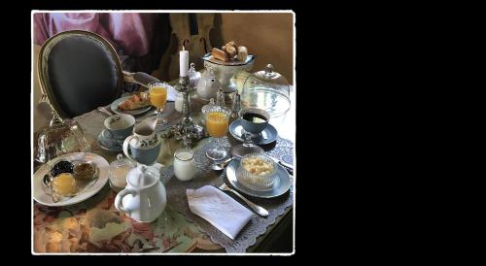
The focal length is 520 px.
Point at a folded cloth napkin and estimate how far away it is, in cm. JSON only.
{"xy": [219, 210], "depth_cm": 146.6}
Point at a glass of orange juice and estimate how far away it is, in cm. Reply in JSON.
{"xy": [217, 130], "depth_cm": 176.6}
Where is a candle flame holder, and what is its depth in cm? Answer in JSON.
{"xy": [186, 121], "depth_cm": 185.1}
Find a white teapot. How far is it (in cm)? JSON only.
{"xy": [142, 194], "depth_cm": 139.3}
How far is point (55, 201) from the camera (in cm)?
145.2
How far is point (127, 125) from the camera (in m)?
1.72
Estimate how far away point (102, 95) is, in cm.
226.3
